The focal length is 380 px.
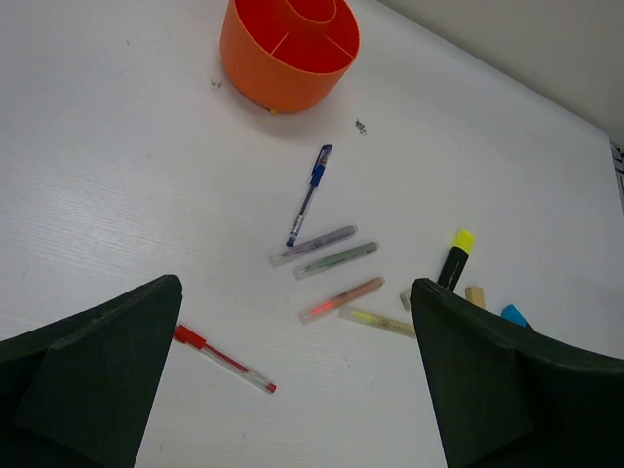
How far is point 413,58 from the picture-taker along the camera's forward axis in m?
0.611

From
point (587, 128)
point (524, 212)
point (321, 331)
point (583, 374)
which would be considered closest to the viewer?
point (583, 374)

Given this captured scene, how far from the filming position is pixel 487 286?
53.8 cm

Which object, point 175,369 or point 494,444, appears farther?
point 175,369

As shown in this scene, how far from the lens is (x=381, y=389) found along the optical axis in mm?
426

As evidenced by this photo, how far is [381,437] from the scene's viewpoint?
411 millimetres

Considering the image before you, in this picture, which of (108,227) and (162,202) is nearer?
(108,227)

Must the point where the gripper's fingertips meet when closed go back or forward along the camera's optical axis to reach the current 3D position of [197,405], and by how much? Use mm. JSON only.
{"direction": "forward", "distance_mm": 197}

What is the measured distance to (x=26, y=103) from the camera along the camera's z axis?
358 mm

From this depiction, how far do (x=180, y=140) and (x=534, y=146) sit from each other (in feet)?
2.021

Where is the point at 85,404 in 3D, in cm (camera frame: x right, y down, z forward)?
(-5.1, 3.8, 8.7)

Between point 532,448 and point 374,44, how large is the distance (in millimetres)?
618

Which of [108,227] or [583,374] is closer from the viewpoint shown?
[583,374]

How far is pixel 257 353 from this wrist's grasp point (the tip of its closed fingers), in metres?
0.256

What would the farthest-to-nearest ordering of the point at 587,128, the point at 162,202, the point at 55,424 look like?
the point at 587,128 → the point at 162,202 → the point at 55,424

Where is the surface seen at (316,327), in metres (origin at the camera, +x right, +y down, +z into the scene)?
(0.009, 0.095, 0.415)

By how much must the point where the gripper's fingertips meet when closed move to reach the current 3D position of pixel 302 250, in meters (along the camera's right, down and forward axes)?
(0.000, -0.005, 0.278)

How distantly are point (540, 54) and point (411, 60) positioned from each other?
0.850ft

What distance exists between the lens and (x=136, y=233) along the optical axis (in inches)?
14.40

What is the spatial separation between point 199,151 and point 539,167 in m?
0.592

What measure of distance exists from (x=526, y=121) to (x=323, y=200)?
0.481 m

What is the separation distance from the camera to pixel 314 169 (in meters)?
0.469

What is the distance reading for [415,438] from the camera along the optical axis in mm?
427

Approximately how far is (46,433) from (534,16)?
78.6 centimetres

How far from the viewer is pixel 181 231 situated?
1.261 ft

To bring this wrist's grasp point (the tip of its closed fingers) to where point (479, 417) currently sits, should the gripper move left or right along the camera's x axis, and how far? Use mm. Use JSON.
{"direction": "right", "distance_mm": 46}

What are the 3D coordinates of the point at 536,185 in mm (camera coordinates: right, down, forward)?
(396, -94, 653)
